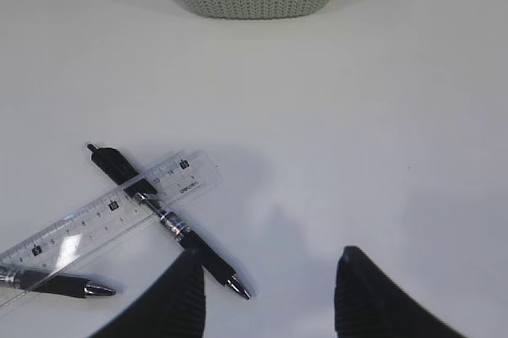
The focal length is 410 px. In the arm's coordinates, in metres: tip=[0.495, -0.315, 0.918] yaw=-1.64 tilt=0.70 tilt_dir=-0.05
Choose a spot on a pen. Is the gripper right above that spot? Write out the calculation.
Pen: at (13, 277)
Spot straight below the gripper: (268, 276)
Gap right in the image ≈ -0.149 m
Gap up in the image ≈ 0.003 m
Image right, in the arm's axes = (cos(yaw), sin(yaw)) = (cos(-1.64), sin(-1.64)) = (-0.069, -0.998)
Image up, in the arm's axes = (-sin(yaw), cos(yaw)) = (0.998, -0.069)
Move = gap right × image right + gap up × image up = -0.149 × (-0.069, -0.998) + 0.003 × (0.998, -0.069) = (0.013, 0.148) m
Target = tip + move = (0.495, -0.315) + (0.013, 0.148) = (0.508, -0.167) m
Length of the move = √(0.013² + 0.148²) = 0.149 m
Lined up (within 0.02 m)? 0.149 ≥ 0.02, so no
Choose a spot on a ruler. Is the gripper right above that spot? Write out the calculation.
Ruler: at (182, 177)
Spot straight below the gripper: (268, 276)
Gap right in the image ≈ -0.055 m
Gap up in the image ≈ 0.063 m
Image right, in the arm's axes = (cos(yaw), sin(yaw)) = (cos(-1.64), sin(-1.64)) = (-0.069, -0.998)
Image up, in the arm's axes = (-sin(yaw), cos(yaw)) = (0.998, -0.069)
Move = gap right × image right + gap up × image up = -0.055 × (-0.069, -0.998) + 0.063 × (0.998, -0.069) = (0.067, 0.051) m
Target = tip + move = (0.495, -0.315) + (0.067, 0.051) = (0.562, -0.264) m
Length of the move = √(0.067² + 0.051²) = 0.084 m
Lined up (within 0.02 m)? 0.084 ≥ 0.02, so no
